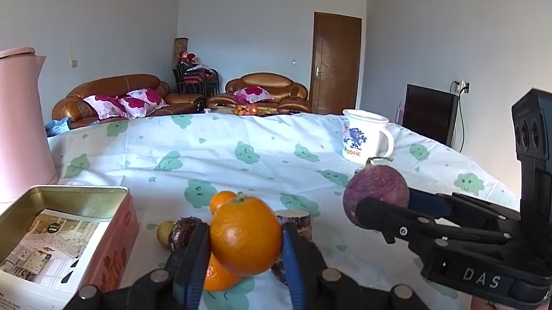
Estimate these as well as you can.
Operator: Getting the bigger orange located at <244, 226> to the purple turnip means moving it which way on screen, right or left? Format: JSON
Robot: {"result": "right"}
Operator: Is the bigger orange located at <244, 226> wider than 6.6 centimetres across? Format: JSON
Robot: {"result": false}
